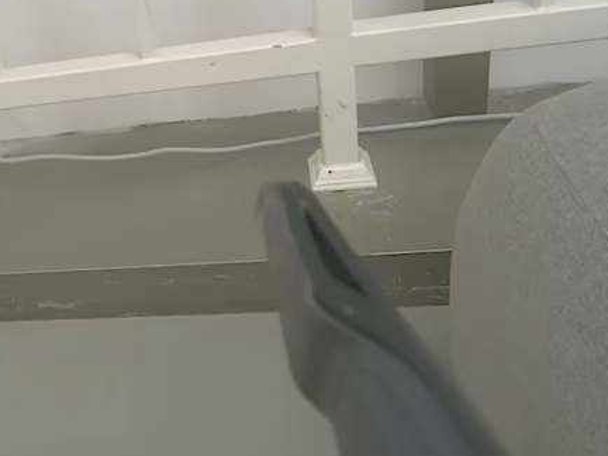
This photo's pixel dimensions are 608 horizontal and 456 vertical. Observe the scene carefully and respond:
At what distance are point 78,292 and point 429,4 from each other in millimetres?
576

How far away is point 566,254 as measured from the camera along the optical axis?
387 millimetres

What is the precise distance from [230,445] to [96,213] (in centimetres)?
32.4

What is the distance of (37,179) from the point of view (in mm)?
893

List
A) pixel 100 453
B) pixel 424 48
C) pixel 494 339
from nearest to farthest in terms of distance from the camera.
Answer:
pixel 494 339 < pixel 100 453 < pixel 424 48

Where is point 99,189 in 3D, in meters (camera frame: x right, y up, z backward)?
(-0.258, 0.046, -0.863)

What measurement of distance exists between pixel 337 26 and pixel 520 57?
345 millimetres

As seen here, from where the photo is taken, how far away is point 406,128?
36.62 inches

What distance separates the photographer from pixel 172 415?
26.25 inches

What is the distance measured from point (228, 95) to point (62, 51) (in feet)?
0.842

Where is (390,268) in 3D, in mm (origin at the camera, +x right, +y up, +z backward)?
(80, -38, -740)

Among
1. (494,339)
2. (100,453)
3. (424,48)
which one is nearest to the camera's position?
(494,339)

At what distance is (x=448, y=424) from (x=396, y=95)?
3.193ft

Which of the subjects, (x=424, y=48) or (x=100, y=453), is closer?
(x=100, y=453)

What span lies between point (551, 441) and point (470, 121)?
61.4 cm

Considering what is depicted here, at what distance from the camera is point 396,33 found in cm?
73.9

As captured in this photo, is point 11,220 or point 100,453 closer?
point 100,453

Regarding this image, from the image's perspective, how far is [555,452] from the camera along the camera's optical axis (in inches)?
14.56

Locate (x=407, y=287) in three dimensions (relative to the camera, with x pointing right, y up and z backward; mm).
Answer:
(97, -58, -754)

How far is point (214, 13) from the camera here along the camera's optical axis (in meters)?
0.956

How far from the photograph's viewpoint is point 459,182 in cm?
82.6

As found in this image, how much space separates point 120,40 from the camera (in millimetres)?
956
